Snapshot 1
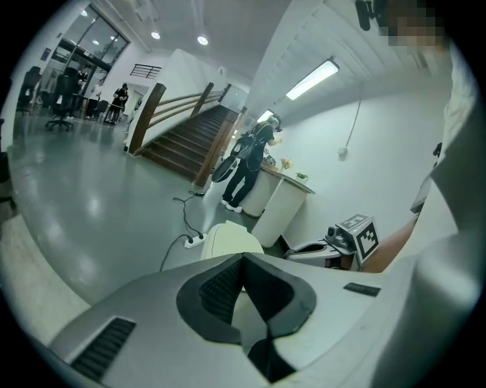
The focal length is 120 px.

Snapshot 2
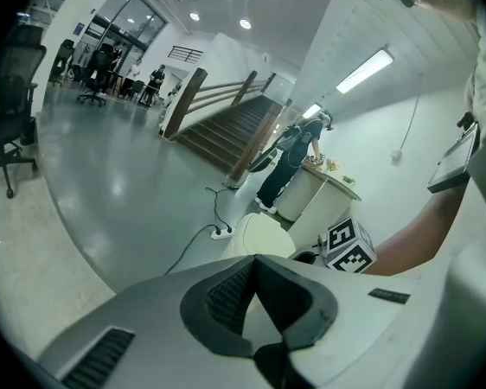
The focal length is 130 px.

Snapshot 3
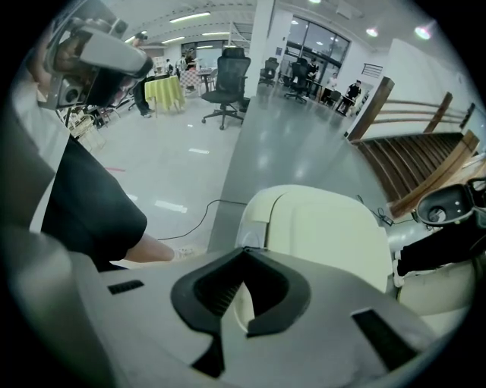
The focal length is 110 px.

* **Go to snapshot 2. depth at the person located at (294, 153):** 1.44 m.
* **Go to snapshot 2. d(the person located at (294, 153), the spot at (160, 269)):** 1.62 m.
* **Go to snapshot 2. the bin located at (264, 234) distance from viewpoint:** 0.42 m.
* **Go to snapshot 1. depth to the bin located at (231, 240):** 0.41 m.
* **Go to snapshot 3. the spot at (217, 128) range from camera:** 1.72 m.
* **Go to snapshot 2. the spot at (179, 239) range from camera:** 0.74 m.
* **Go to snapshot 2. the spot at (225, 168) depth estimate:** 2.21 m.
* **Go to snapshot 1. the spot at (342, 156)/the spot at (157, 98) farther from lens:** The spot at (157, 98).
